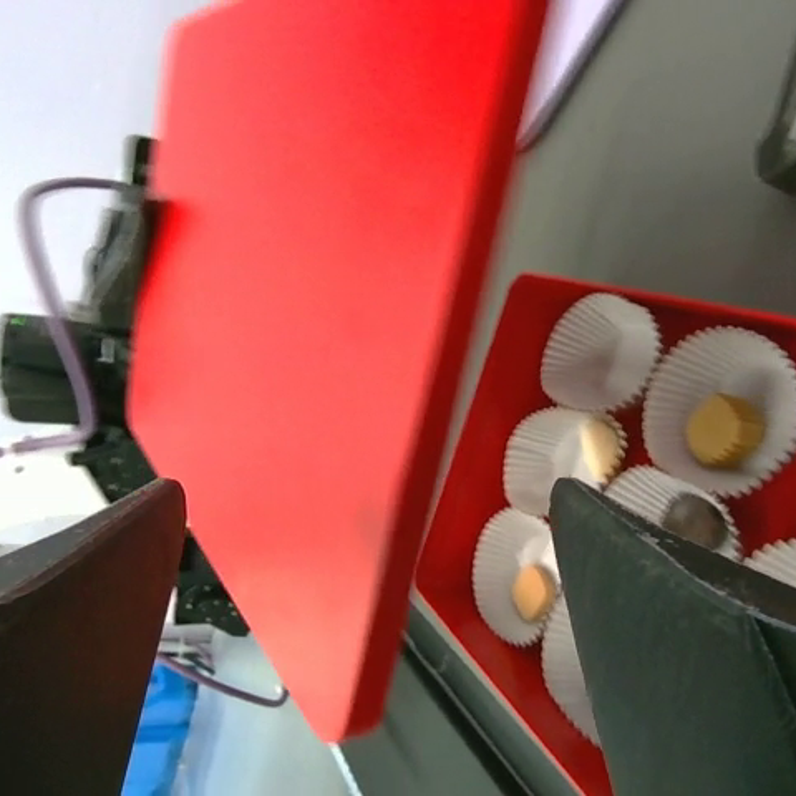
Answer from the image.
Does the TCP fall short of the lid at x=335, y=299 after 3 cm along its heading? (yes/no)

yes

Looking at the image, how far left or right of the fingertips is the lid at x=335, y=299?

0.8 cm left

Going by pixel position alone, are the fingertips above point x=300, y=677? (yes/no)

yes

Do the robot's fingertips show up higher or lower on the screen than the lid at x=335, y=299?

lower

